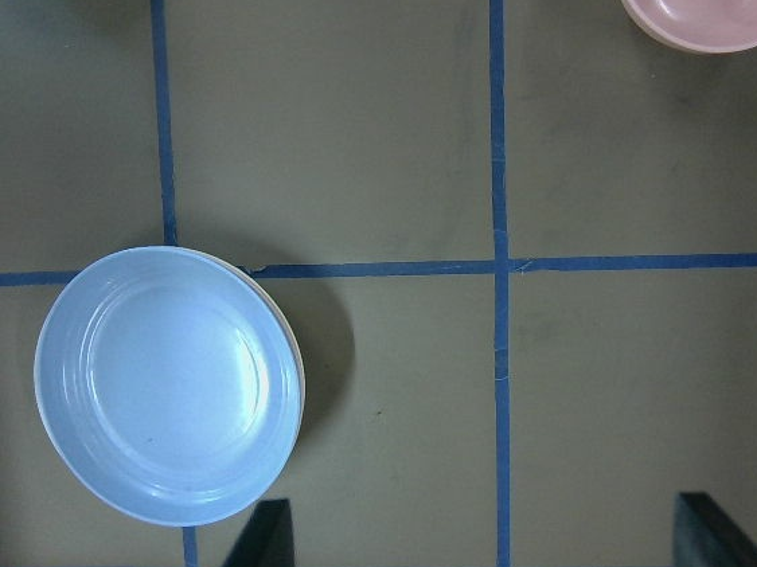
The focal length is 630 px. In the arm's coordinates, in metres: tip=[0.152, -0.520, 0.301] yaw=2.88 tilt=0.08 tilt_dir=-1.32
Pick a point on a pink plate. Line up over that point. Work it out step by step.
Pink plate: at (694, 6)
Spot straight below the gripper: (467, 345)
Offset right in the image ≈ 0.162 m
Offset up in the image ≈ 0.236 m
Image right, in the arm's axes = (cos(yaw), sin(yaw)) = (cos(2.88), sin(2.88)) = (-0.966, 0.259)
Image up, in the arm's axes = (-sin(yaw), cos(yaw)) = (-0.259, -0.966)
Move = offset right × image right + offset up × image up = 0.162 × (-0.966, 0.259) + 0.236 × (-0.259, -0.966) = (-0.218, -0.186) m
Target = tip + move = (0.152, -0.520) + (-0.218, -0.186) = (-0.066, -0.706) m
Length of the move = √((-0.218)² + (-0.186)²) = 0.287 m
Already lined up (within 0.02 m)? 0.287 ≥ 0.02, so no
